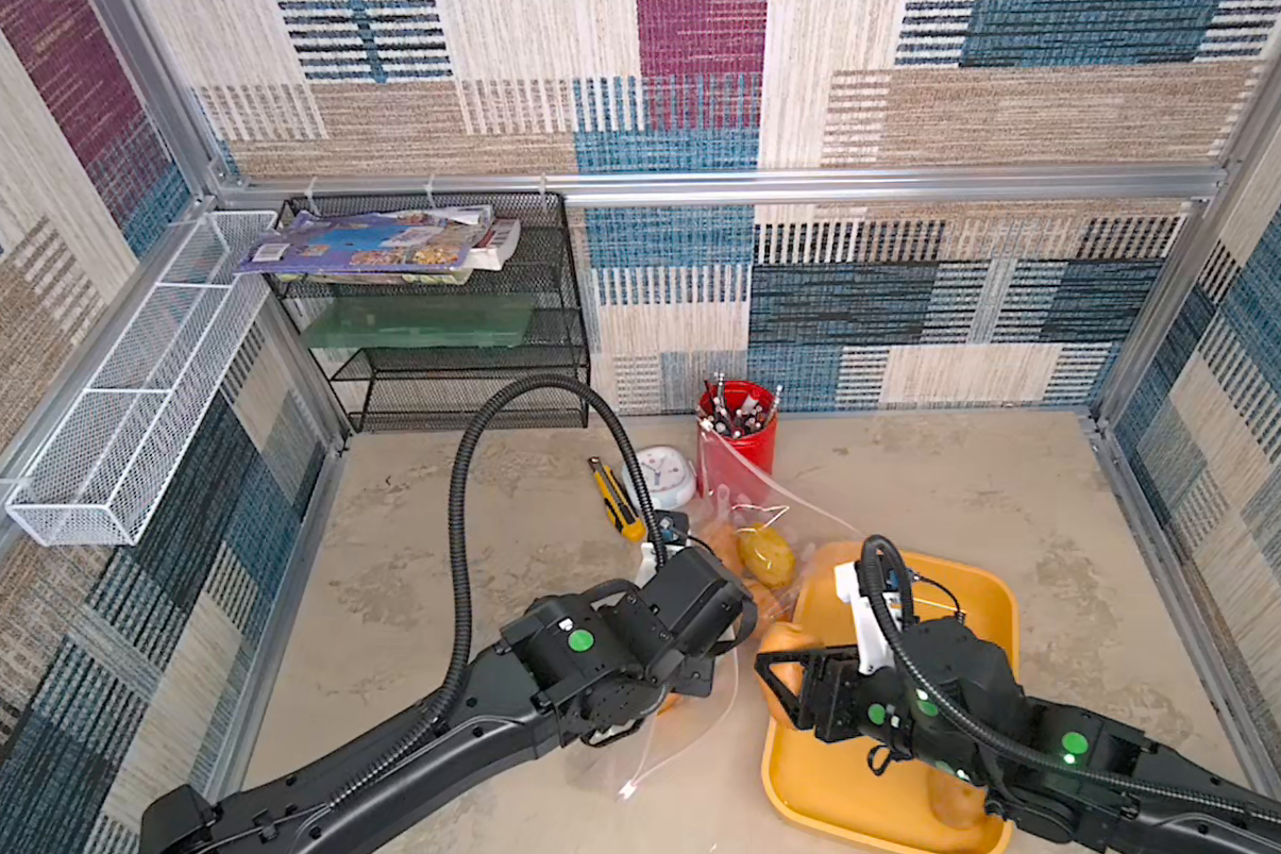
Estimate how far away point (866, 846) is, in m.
0.775
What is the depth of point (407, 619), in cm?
101.5
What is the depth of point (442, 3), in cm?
80.4
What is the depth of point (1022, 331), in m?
1.163
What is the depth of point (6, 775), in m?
0.668
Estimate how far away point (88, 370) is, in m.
0.736
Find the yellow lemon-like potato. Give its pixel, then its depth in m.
(768, 557), 0.959 m
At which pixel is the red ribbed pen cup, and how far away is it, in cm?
(737, 419), 101.3 cm
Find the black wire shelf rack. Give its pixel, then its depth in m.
(437, 311), 1.058 m
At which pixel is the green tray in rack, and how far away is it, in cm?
(426, 321), 98.3 cm
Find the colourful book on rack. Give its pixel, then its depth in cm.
(418, 244), 83.2 cm
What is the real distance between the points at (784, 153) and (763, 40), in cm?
13.3
